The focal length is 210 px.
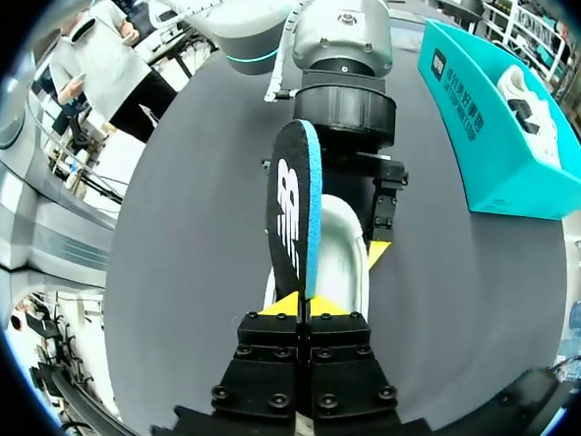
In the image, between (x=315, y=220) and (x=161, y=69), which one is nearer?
(x=315, y=220)

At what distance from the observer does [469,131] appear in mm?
184

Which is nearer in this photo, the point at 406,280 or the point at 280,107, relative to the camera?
the point at 406,280

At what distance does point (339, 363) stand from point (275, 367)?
0.078ft

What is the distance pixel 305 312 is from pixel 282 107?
34.1 centimetres

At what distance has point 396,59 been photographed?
337mm

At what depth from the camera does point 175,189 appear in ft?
1.07

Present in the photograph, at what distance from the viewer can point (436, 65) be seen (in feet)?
0.74

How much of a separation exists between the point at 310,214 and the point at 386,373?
0.22 metres

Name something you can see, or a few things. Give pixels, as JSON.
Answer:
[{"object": "insole", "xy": [292, 211]}]

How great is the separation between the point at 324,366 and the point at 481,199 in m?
0.27

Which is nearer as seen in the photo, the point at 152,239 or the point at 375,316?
the point at 375,316

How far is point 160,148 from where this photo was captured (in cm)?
38.7

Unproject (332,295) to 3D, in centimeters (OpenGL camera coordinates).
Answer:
(3.2, -6.0, -15.1)

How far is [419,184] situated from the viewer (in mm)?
234

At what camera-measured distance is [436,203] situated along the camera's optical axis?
0.719 ft

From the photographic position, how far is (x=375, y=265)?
0.707ft

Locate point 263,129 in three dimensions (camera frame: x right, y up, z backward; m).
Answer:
(-0.046, 0.149, -0.323)
